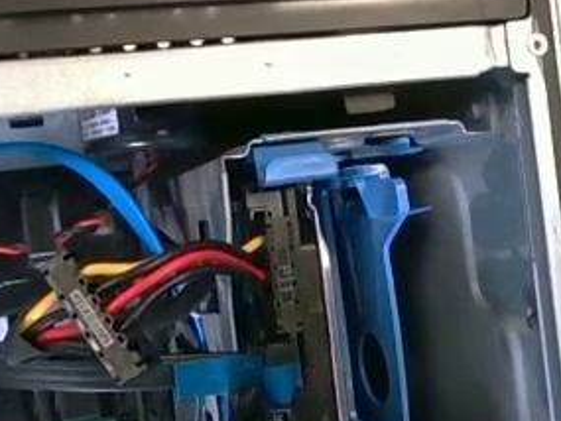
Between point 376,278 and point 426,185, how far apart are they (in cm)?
3.4

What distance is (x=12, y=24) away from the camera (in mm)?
142

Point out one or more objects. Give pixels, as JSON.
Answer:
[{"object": "disk", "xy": [335, 288]}]

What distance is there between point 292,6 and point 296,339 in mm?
73

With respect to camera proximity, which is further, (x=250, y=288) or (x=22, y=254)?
(x=22, y=254)

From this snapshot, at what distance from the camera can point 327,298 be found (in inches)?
7.10

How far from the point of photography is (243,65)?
155 mm

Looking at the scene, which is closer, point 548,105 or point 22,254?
point 548,105

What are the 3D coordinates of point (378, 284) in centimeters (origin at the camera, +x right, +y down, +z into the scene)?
(2.6, 1.9, 20.7)

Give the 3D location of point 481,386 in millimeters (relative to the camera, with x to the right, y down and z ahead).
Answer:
(54, 47, 214)

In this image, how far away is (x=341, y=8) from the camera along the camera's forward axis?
161mm

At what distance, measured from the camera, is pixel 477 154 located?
0.207 meters

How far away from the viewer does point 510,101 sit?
0.183 meters

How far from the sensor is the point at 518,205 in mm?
190

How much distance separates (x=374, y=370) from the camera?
0.216 metres

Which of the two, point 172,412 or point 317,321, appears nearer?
point 317,321

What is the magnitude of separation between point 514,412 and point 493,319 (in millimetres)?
24

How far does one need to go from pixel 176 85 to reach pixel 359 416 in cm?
12.3
